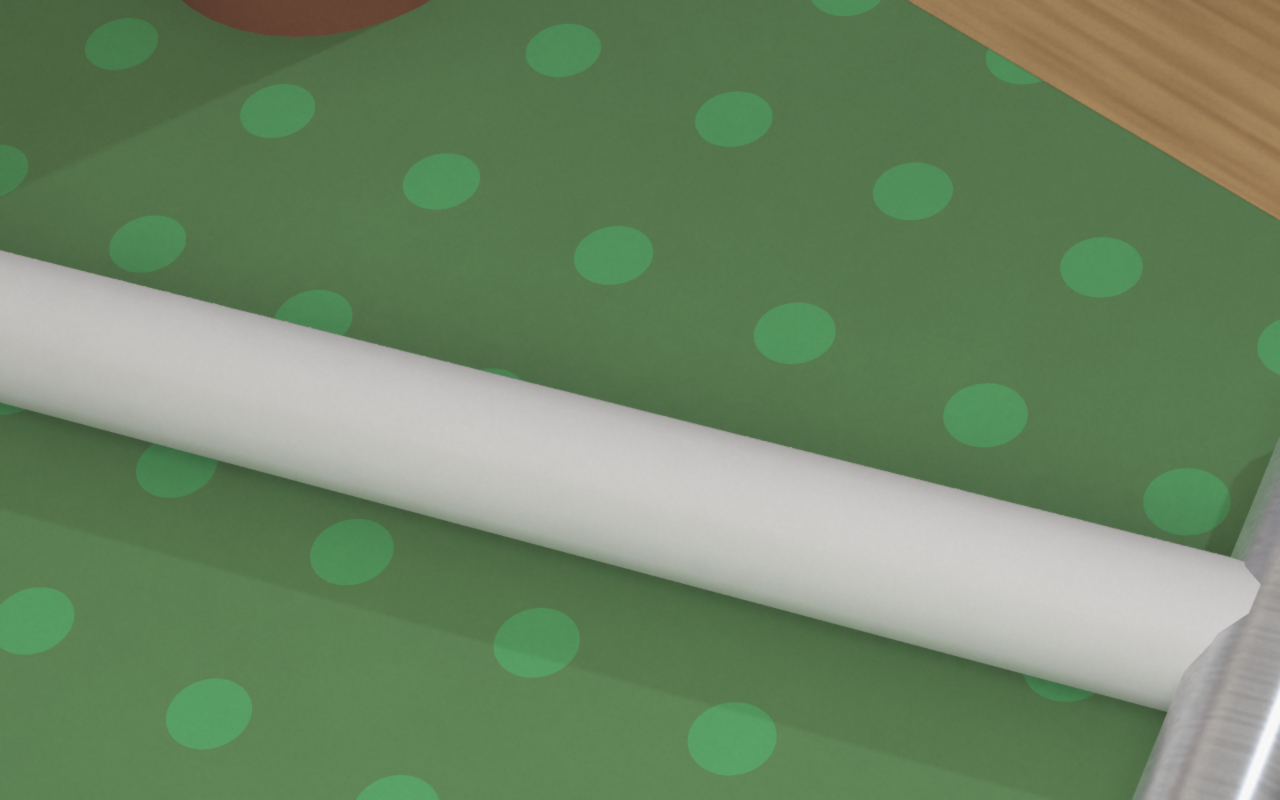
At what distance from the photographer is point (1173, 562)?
0.561 metres

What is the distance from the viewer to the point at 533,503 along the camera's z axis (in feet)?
1.941

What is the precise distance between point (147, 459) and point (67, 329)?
2.7cm

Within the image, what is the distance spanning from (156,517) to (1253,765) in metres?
0.190

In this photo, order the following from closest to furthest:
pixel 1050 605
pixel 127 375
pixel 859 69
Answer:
pixel 1050 605
pixel 127 375
pixel 859 69

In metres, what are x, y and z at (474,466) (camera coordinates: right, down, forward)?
(-0.026, 0.010, 0.594)

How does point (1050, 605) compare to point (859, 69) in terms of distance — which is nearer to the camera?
point (1050, 605)

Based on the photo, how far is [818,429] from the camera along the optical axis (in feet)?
2.031

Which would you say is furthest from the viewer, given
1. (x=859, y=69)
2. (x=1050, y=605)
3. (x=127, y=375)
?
(x=859, y=69)

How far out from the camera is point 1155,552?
0.563 metres

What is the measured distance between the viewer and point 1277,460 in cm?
57.7

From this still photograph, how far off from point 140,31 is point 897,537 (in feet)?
0.671

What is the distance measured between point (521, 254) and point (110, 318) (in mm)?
75

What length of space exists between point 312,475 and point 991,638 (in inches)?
4.54

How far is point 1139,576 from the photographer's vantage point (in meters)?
0.560

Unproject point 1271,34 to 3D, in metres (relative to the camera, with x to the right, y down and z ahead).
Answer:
(0.110, -0.064, 0.666)

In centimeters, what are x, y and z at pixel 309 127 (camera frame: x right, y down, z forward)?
(-5.9, -4.9, 67.9)

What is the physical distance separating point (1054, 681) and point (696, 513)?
0.060 meters

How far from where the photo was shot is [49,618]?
612mm

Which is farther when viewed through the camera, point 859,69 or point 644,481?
point 859,69

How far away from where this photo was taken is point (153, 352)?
0.614 m

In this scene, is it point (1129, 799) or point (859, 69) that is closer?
point (1129, 799)

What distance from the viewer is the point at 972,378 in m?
0.622
